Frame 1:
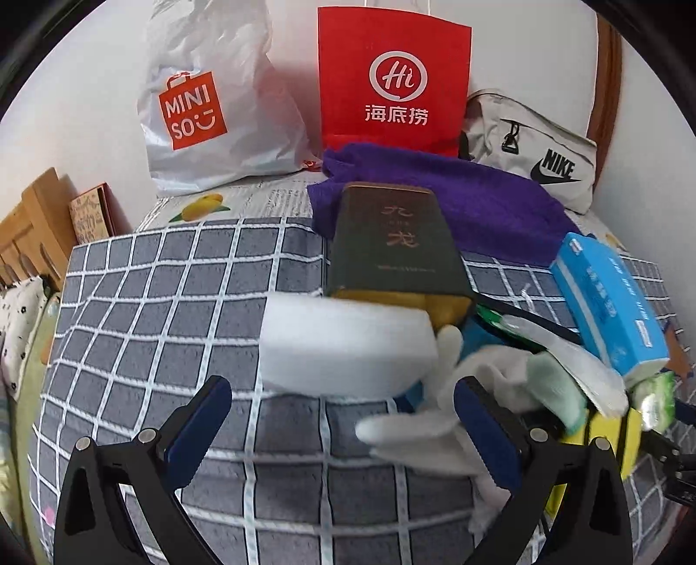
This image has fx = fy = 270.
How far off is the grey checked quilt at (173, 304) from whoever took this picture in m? 0.190 meters
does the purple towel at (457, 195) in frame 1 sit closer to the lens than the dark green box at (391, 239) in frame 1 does No
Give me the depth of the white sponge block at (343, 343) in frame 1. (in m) 0.112 meters
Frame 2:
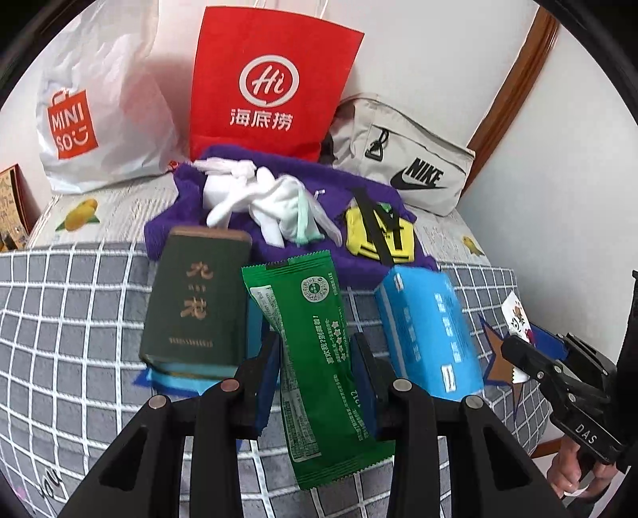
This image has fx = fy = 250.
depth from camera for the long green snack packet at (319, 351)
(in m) 0.118 meters
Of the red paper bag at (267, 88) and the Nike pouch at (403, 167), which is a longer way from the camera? The Nike pouch
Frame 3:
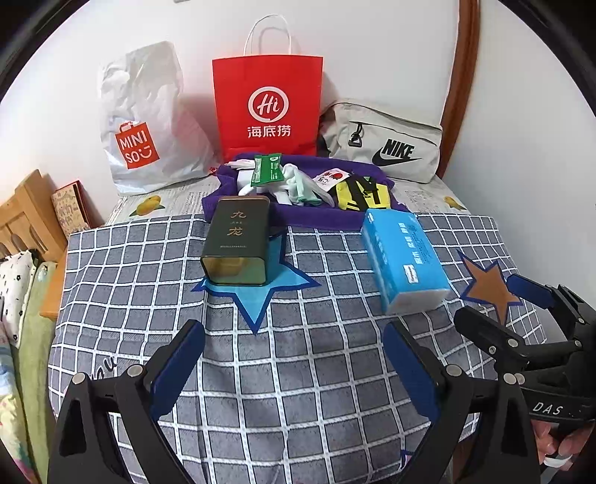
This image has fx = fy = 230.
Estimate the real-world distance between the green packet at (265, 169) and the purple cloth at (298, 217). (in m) 0.111 meters
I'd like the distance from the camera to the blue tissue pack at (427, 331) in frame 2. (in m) 0.217 meters
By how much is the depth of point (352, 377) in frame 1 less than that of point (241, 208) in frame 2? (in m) 0.125 meters
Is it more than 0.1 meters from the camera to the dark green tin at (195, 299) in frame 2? Yes
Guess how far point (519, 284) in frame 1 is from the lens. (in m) 0.217 meters
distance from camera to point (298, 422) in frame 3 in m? 0.194 meters
